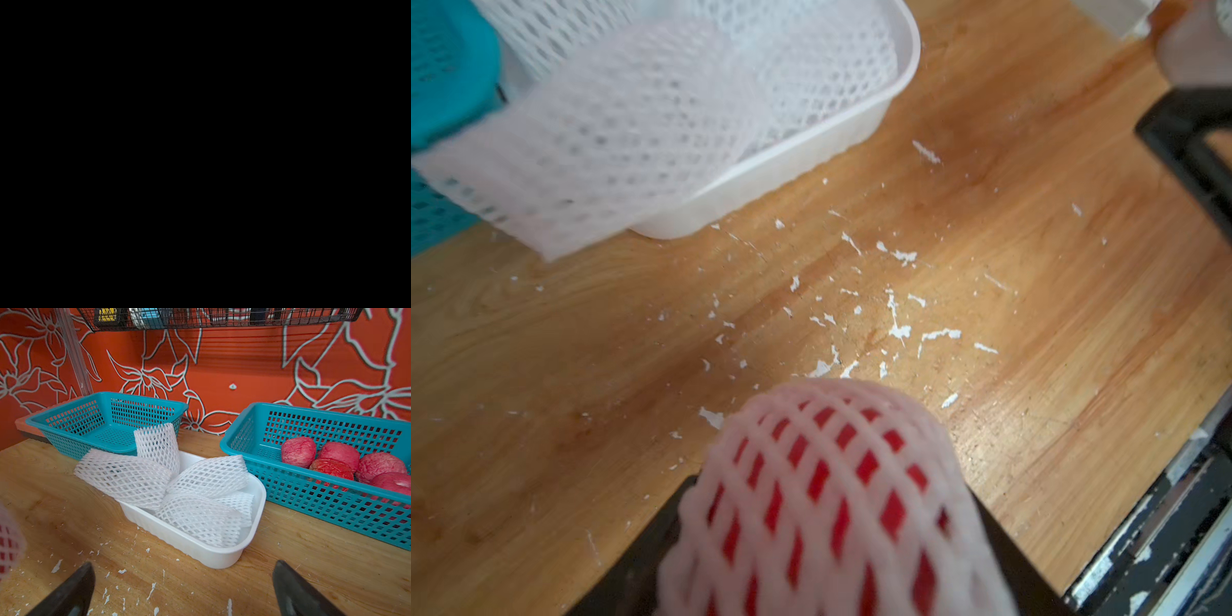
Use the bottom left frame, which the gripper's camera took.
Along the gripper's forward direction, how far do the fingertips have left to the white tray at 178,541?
12.6 centimetres
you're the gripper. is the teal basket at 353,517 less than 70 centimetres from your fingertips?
Yes
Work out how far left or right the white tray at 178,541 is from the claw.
Left 1.1 centimetres
